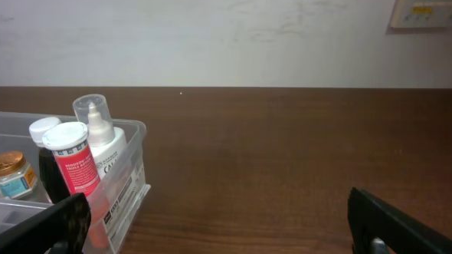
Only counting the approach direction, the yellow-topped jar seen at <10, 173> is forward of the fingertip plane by 6.7 inches.
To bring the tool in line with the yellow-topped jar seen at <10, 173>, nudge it left.
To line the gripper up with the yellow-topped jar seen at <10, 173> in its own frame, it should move 9.6 inches to the left and 4.7 inches down.
